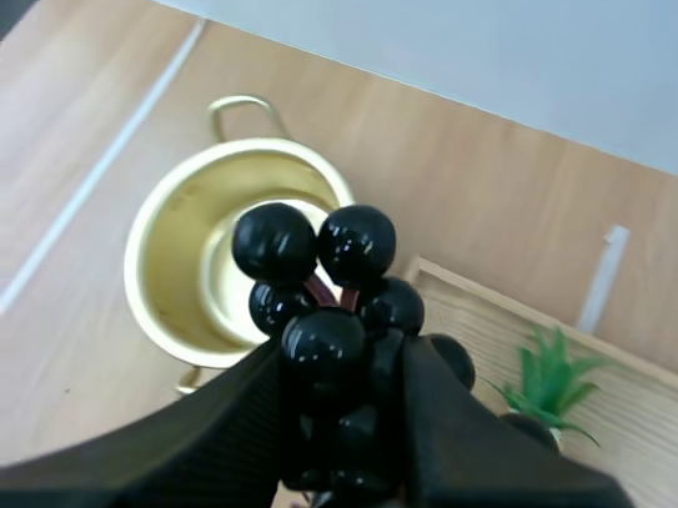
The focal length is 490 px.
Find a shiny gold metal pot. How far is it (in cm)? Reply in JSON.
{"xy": [187, 290], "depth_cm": 37.5}
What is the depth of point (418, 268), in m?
0.35
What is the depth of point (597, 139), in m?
0.39
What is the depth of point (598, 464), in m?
0.31
